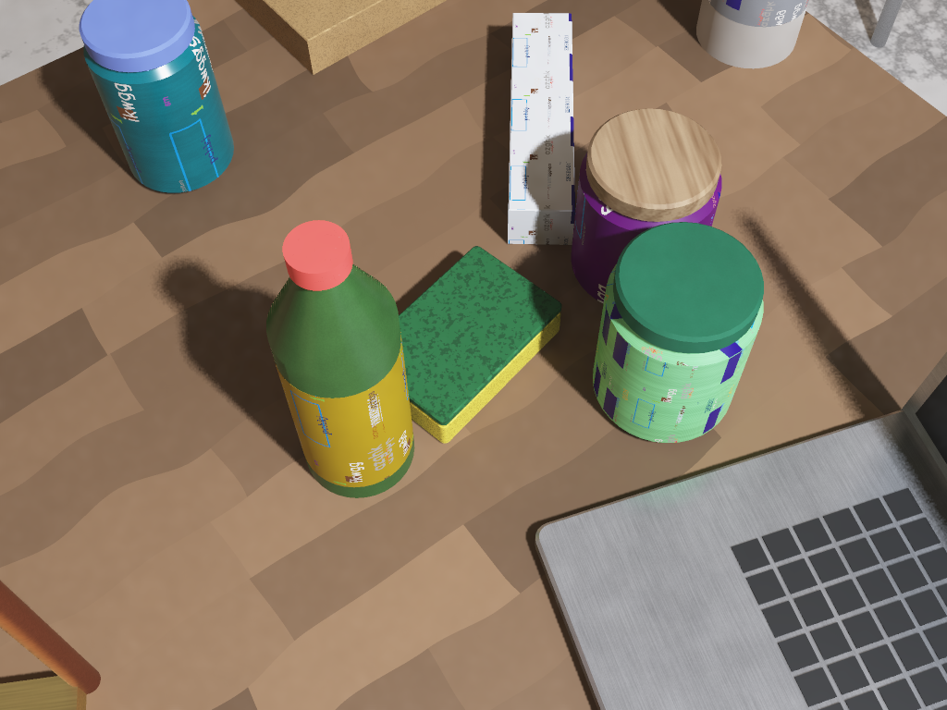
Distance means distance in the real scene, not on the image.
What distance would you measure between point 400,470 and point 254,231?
0.702 feet

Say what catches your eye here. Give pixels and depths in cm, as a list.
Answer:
- box (541,130): 74.3 cm

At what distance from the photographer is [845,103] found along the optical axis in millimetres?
803

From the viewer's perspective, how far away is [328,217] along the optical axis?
2.468 feet

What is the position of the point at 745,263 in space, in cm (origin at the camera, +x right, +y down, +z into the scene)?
(14.6, -4.9, 58.7)

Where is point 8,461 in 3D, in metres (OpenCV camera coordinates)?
(-0.278, 0.064, 0.657)

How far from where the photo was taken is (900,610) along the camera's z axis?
589 mm

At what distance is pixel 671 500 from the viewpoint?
24.62 inches

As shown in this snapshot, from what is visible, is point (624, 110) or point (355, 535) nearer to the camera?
point (355, 535)

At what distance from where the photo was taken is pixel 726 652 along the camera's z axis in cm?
57.9

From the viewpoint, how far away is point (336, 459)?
0.600 m

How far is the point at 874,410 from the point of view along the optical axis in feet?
2.193

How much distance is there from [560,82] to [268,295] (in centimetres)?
25.1

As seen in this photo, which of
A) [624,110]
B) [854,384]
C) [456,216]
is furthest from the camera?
[624,110]

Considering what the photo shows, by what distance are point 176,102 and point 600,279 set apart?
29.0 cm

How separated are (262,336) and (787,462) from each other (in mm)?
332

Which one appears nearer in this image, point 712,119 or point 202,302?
point 202,302

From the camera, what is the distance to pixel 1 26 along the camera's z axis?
6.870 ft
